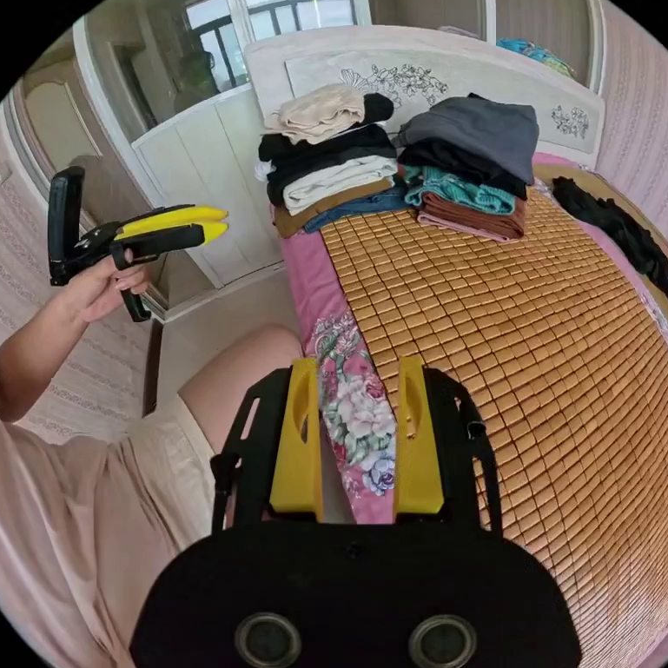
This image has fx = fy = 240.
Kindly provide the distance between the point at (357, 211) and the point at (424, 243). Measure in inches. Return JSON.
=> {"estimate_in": 6.5}
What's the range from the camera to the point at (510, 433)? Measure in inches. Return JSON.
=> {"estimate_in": 9.4}
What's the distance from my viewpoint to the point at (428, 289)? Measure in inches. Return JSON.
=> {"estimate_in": 14.5}
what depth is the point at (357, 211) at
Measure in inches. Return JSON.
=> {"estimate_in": 19.3}
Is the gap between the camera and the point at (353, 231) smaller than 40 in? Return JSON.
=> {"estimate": true}
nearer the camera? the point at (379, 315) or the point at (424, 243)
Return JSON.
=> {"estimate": "point at (379, 315)"}
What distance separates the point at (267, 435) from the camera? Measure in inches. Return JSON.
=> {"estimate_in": 3.0}
